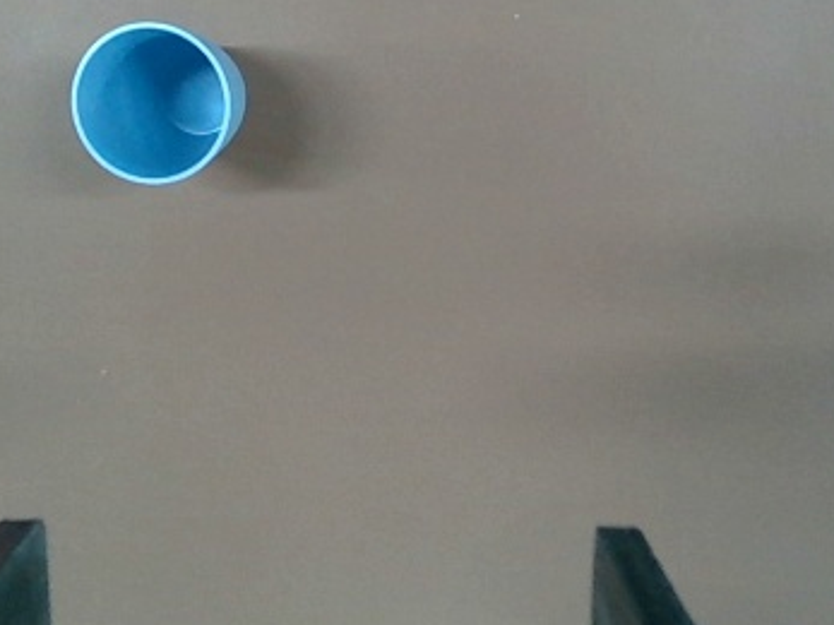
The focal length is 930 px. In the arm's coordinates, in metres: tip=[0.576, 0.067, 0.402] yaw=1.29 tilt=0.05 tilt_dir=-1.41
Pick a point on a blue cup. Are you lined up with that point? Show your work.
Blue cup: pixel (157, 97)
Going straight down, the gripper lands at: (394, 218)
Error right in the picture ≈ -0.139 m
Error up in the picture ≈ 0.074 m
Picture right, in the arm's axes = (cos(yaw), sin(yaw)) = (cos(1.29), sin(1.29)) = (0.277, 0.961)
Picture up, in the arm's axes = (-sin(yaw), cos(yaw)) = (-0.961, 0.277)
Move = error right · picture right + error up · picture up = -0.139 · (0.277, 0.961) + 0.074 · (-0.961, 0.277) = (-0.110, -0.113) m
Target = tip + move = (0.576, 0.067) + (-0.110, -0.113) = (0.466, -0.046) m
Distance to move = √((-0.110)² + (-0.113)²) = 0.158 m
Lined up (within 0.02 m)? 0.158 ≥ 0.02, so no
